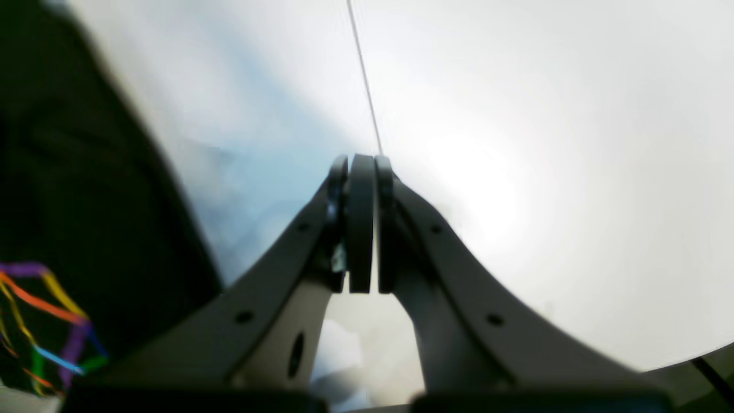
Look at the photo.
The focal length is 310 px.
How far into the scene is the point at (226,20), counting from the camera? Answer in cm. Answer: Roughly 17.1 centimeters.
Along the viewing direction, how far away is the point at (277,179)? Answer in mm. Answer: It's 188 millimeters away.
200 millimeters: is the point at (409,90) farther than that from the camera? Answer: No.
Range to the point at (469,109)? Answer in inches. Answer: Approximately 6.8 inches.
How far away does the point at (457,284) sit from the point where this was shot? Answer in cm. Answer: I'd estimate 6.5 centimeters.
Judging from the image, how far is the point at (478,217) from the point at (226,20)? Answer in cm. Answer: Looks like 18.0 centimeters.
